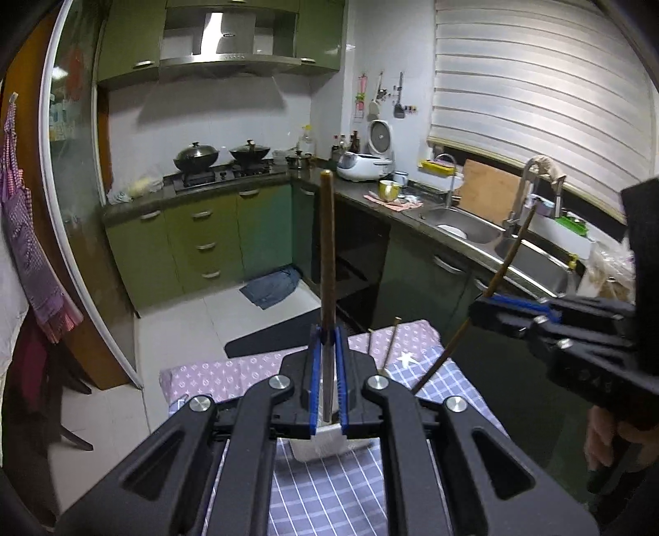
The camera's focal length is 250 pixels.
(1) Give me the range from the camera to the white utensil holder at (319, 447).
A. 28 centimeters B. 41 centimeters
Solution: A
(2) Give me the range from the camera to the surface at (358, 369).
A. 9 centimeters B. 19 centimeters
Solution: A
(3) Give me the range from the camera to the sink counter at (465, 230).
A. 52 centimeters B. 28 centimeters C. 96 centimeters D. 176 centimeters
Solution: C
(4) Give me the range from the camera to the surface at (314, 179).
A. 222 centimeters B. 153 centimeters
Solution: B
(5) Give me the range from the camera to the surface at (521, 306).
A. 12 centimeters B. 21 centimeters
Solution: A
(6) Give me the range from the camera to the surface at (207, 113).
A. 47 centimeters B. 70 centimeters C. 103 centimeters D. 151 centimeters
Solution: D
